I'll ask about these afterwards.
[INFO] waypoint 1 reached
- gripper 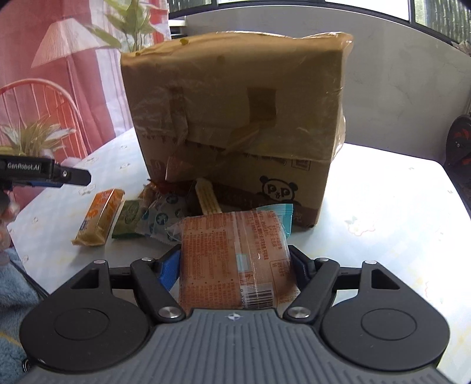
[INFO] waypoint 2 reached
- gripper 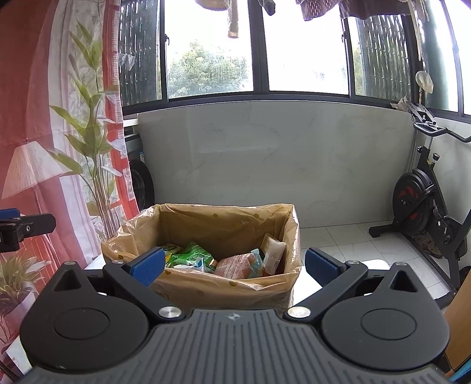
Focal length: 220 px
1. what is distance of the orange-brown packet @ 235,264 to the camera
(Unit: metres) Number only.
0.332
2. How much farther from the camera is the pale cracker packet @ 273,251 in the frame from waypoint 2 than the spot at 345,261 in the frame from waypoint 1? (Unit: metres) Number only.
0.104
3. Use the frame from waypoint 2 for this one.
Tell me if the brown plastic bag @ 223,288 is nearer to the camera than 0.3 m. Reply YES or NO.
YES
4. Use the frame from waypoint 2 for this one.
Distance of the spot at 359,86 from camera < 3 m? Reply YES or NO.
YES
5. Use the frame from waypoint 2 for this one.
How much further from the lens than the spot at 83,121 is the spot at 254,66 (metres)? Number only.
0.812
